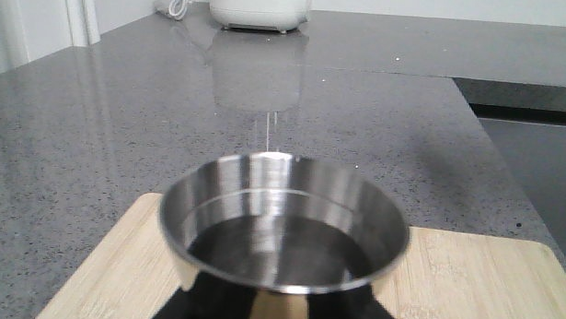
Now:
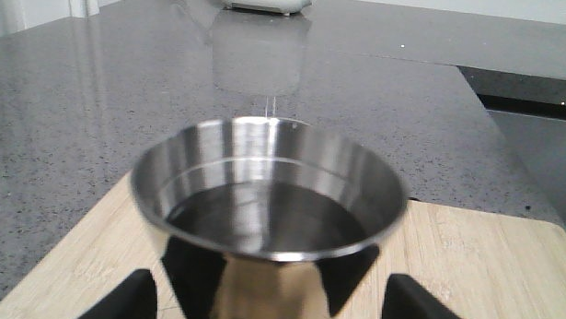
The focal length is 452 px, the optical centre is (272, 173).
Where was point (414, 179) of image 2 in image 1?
[407, 200]
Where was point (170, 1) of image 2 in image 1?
[169, 24]
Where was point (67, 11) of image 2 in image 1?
[69, 41]
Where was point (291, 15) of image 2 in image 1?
[287, 32]
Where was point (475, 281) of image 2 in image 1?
[462, 307]
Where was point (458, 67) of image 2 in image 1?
[453, 79]
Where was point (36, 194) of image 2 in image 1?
[42, 233]
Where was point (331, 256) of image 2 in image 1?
moved
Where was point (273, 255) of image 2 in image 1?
moved
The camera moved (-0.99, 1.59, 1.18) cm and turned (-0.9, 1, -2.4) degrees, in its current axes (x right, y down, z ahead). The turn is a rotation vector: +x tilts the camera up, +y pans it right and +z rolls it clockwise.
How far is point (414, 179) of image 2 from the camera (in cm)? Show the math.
Match in image 1: (407, 200)
Lens distortion: small
Without the rotation = (407, 200) rotated by (0.9, -1, 2.4) degrees = (397, 198)
Shift in y = 198 − 179 = 19 px
Pixels from centre = 198 − 173 = 25 px
Depth = (focal length × move down − pixels from centre × move ahead) / shift = (452 × 1.59 − 25 × 1.18) / 19 = (718.68 − 29.5) / 19 = 689.18 / 19 = 36.3 cm
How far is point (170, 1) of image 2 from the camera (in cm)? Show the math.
Match in image 1: (169, 24)
Lens distortion: small
Without the rotation = (169, 24) rotated by (0.9, -1, 2.4) degrees = (167, 11)
Shift in y = 11 − 1 = 10 px
Pixels from centre = 11 − 173 = -162 px
Depth = (focal length × move down − pixels from centre × move ahead) / shift = (452 × 1.59 − (-162) × 1.18) / 10 = (718.68 − (-191.16)) / 10 = 909.84 / 10 = 91.0 cm
